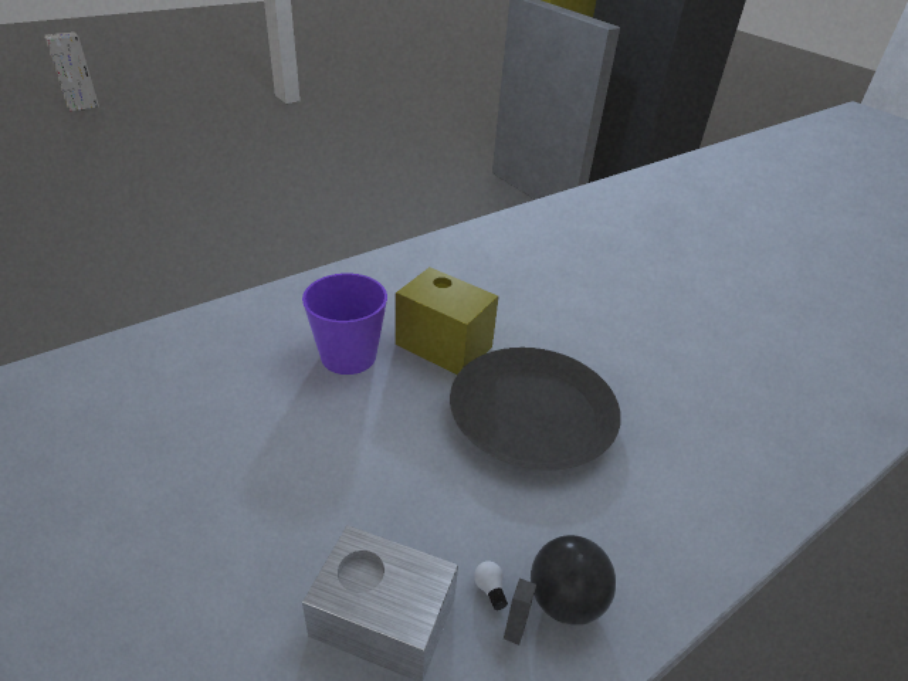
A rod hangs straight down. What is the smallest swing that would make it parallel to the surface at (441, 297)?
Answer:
roughly 90 deg
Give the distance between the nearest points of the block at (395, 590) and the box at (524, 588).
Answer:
roughly 0.045 meters
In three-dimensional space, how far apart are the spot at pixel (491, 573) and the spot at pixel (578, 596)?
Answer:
roughly 0.072 meters
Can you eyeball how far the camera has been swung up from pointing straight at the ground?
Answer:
roughly 50 deg
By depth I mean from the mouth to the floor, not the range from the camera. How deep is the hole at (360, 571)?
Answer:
roughly 0.010 meters
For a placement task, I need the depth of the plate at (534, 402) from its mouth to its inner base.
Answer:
roughly 0.016 meters
